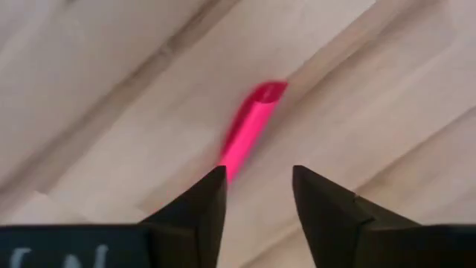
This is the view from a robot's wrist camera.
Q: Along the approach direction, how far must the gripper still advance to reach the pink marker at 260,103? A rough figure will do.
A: 3 cm.
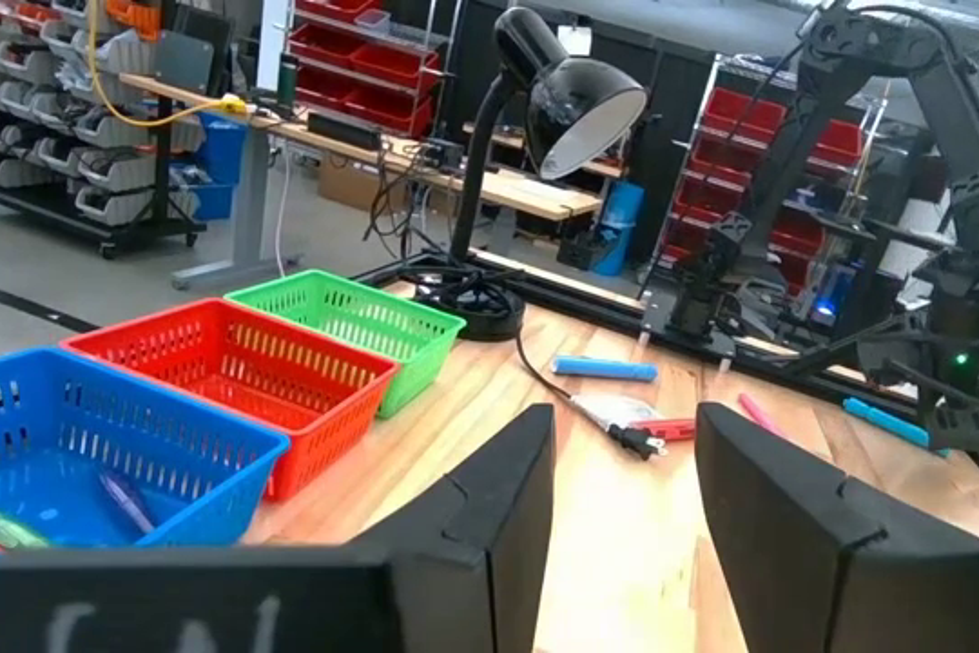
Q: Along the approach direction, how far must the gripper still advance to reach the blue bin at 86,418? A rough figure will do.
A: 18 cm.
